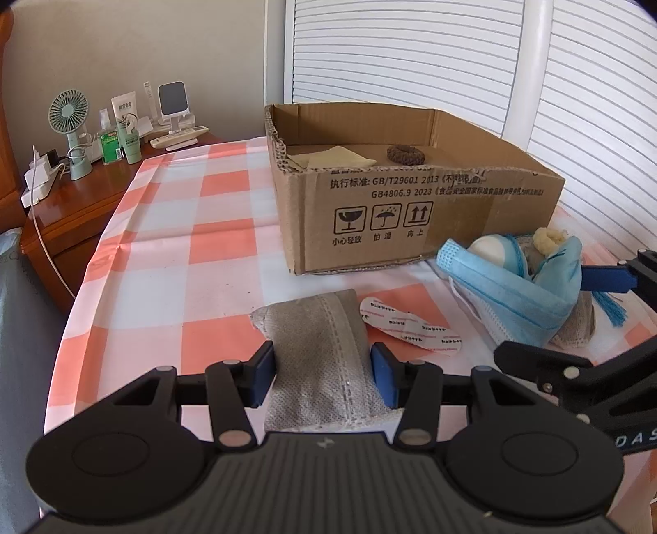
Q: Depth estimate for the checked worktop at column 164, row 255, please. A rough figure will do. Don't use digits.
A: Two hundred twenty-two millimetres
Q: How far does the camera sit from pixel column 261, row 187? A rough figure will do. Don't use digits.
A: Three hundred eleven millimetres
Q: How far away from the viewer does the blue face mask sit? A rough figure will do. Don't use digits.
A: One hundred forty-one millimetres
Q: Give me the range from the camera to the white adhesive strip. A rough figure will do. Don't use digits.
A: One hundred seventy-nine millimetres
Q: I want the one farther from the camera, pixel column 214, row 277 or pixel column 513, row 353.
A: Pixel column 214, row 277
